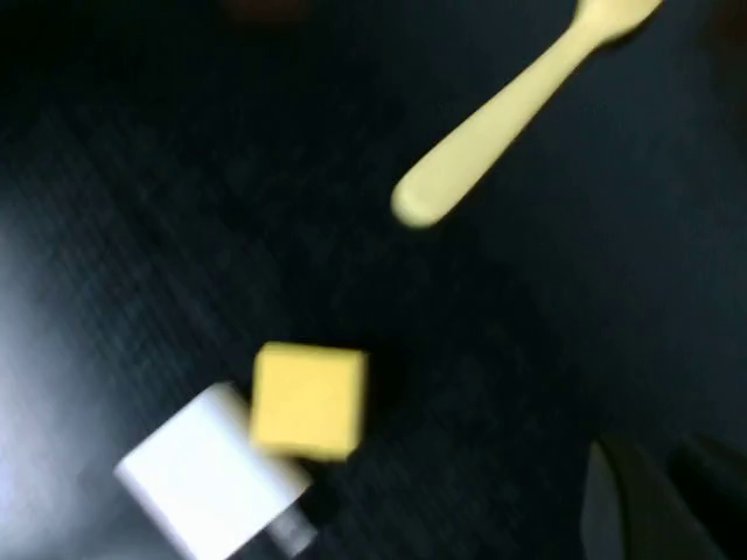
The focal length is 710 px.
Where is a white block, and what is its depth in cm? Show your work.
Pixel: (211, 490)
Edge pixels: (166, 422), (259, 532)
Size in pixels = sqrt((259 - 166)^2 + (532 - 422)^2) = 144 px
Real size: about 5.4 cm
Distance from the camera = focal length * real size / size in pixels = 710 * 5.4 / 144 = 26.6 cm
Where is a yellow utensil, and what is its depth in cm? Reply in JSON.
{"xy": [449, 169], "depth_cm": 30.0}
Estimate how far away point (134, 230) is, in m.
0.31
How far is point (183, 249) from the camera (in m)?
0.30
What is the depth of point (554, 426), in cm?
29.1
